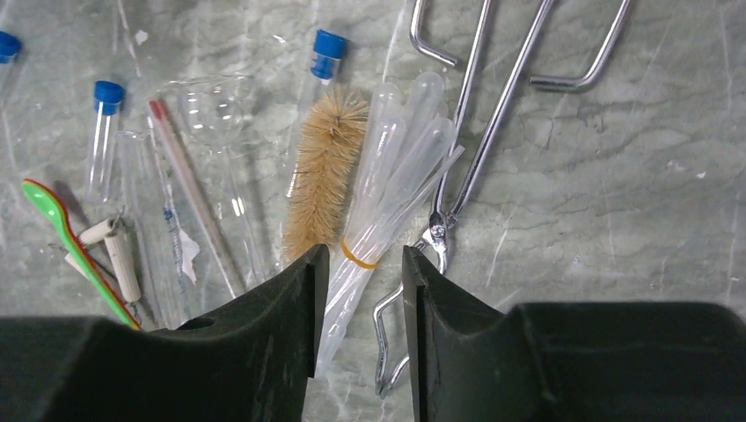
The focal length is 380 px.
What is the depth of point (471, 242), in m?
0.183
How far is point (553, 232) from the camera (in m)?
0.170
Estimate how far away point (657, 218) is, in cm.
15.5
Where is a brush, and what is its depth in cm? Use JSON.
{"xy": [332, 132], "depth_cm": 18.4}
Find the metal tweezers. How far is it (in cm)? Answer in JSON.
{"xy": [560, 83], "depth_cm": 15.0}
